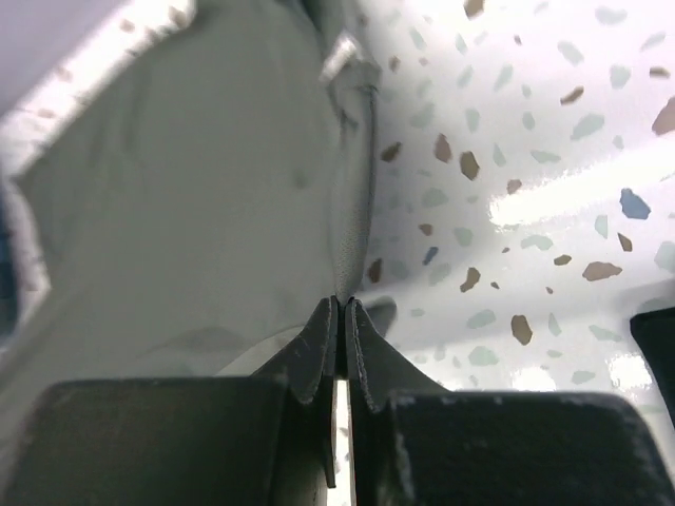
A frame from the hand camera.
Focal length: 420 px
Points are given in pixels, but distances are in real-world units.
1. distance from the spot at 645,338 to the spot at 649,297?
2.7 centimetres
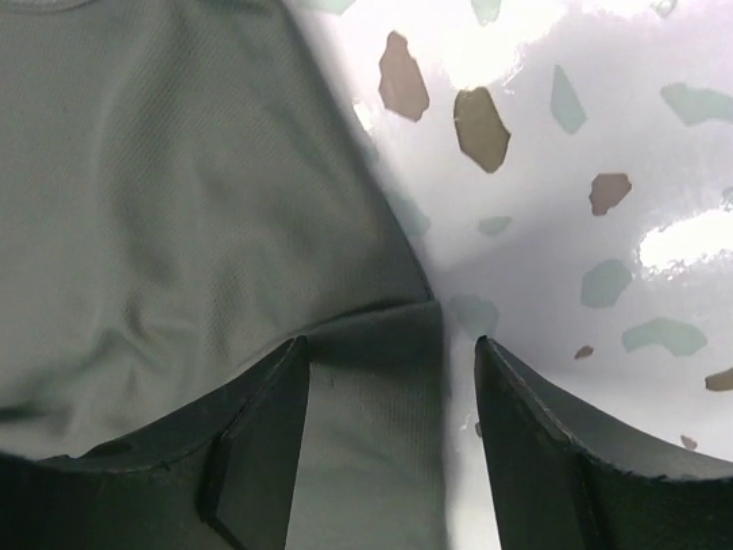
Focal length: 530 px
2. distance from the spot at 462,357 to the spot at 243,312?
6.8 centimetres
